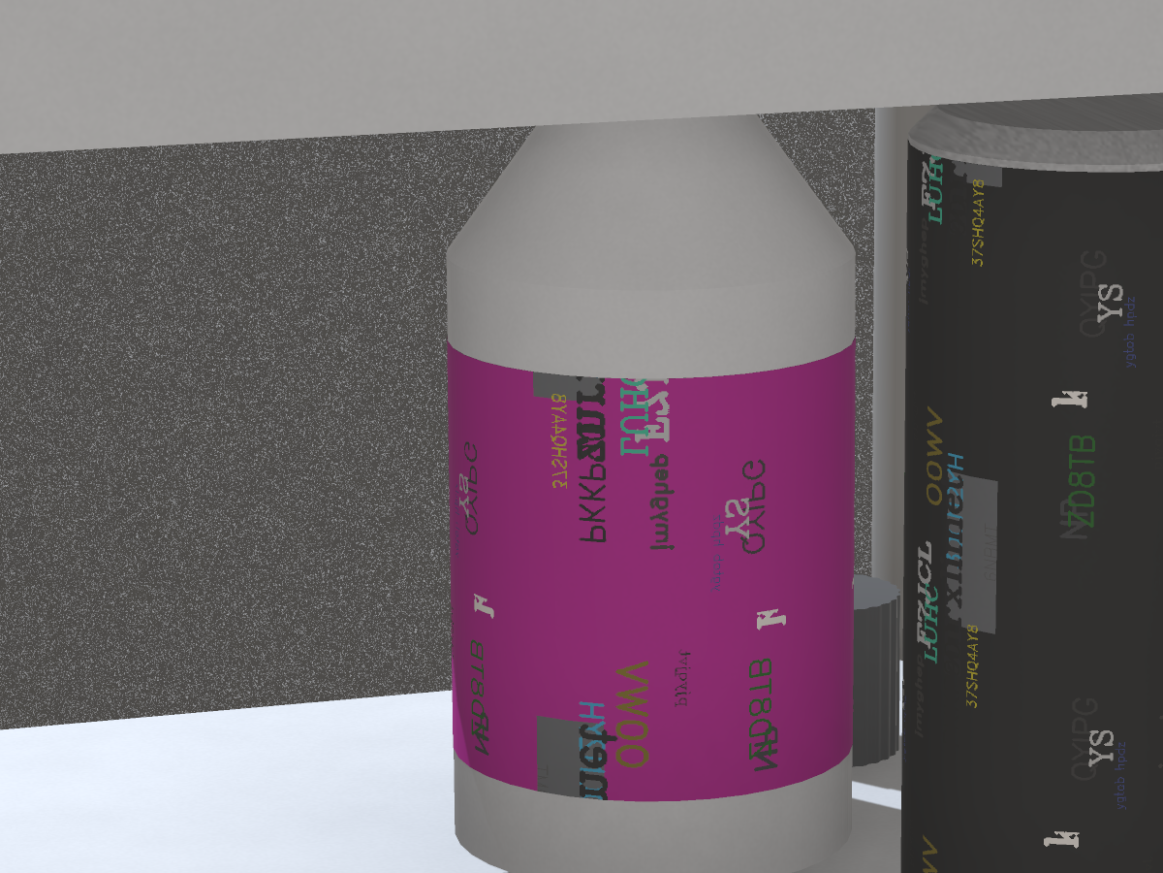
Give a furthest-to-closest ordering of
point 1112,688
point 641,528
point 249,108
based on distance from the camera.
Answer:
point 641,528, point 1112,688, point 249,108

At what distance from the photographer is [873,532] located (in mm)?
834

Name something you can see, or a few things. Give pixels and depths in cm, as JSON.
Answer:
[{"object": "bottle", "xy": [651, 505], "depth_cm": 69.1}]

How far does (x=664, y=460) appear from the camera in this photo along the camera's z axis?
0.689 m

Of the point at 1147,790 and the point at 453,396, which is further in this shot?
the point at 453,396

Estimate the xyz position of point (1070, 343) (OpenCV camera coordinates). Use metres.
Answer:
(0.067, -0.013, 0.607)

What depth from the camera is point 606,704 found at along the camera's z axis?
0.699 meters

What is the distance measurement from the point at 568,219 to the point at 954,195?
0.095 metres

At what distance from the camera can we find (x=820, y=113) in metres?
3.268

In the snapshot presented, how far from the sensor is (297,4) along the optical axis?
0.477 metres

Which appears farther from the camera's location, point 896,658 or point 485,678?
point 896,658

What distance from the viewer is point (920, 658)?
2.083 feet

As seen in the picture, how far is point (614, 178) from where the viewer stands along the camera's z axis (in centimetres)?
69.1

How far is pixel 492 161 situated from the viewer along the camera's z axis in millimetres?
3416

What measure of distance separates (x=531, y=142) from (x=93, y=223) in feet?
9.647

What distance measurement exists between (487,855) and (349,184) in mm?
2786

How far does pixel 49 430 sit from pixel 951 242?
122.38 inches

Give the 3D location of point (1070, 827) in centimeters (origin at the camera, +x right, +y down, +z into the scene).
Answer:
(6.9, 5.5, 62.3)
